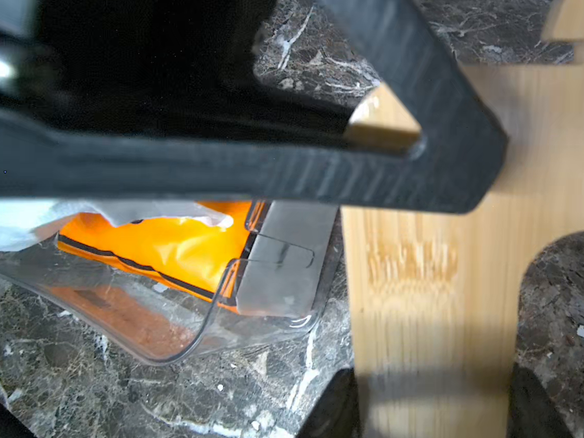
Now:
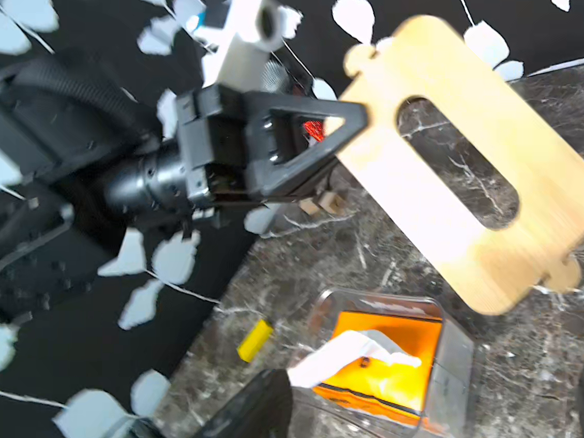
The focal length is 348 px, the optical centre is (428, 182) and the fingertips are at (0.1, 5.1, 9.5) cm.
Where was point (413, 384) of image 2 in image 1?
[218, 254]
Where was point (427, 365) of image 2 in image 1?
[243, 230]
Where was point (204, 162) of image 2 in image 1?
out of view
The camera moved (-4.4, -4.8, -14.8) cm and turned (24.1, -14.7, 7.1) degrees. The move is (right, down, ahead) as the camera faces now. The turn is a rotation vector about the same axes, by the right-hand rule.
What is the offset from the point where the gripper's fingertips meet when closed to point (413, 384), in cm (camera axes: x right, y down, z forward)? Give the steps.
Same point in image 1: (218, 254)
Lens distortion: small
With the camera's turn undone = (218, 254) rotated by (-24.1, 14.7, -7.1) degrees = (317, 436)
Parallax in x = 317 - 413 = -96 px
Pixels from centre = 317 - 428 = -111 px
Depth = (focal length × move right - pixels from centre × move ahead) / parallax = (348 × (-4.4) - (-111) × (-14.8)) / (-96) = (-1531.2 - 1642.8) / (-96) = -3174 / (-96) = 33.1 cm
Right of the camera ≈ -1.5 cm
Down from the camera ≈ 17.9 cm
Offset = (right, down, depth) - fingertips = (-1.5, 17.9, 33.1) - (0.1, 5.1, 9.5) = (-1.6, 12.8, 23.6) cm
Between the fingers? no
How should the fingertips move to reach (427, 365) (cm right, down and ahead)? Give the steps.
Same point in image 1: (243, 230)
Lens distortion: small
With the camera's turn undone = (243, 230) rotated by (-24.1, 14.7, -7.1) degrees = (343, 405)
Parallax in x = 343 - 427 = -84 px
Pixels from centre = 343 - 428 = -85 px
Depth = (focal length × move right - pixels from centre × move ahead) / parallax = (348 × (-4.4) - (-85) × (-14.8)) / (-84) = (-1531.2 - 1258) / (-84) = -2789.2 / (-84) = 33.2 cm
Right of the camera ≈ -0.1 cm
Down from the camera ≈ 16.2 cm
Offset = (right, down, depth) - fingertips = (-0.1, 16.2, 33.2) - (0.1, 5.1, 9.5) = (-0.2, 11.1, 23.7) cm
Between the fingers? no
